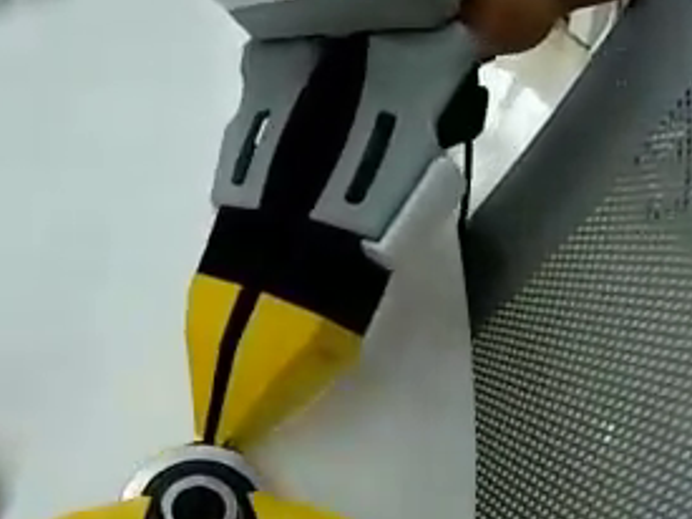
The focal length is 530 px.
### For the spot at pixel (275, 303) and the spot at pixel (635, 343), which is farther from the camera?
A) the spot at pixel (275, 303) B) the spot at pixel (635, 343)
B

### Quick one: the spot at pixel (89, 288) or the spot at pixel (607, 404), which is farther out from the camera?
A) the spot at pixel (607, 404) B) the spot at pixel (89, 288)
B

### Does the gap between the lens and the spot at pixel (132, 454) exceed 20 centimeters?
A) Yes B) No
B

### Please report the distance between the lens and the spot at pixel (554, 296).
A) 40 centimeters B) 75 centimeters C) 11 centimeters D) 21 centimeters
D

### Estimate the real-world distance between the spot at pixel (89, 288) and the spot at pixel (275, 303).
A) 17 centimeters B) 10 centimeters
B

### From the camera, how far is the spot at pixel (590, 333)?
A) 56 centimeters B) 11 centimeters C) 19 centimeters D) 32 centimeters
C

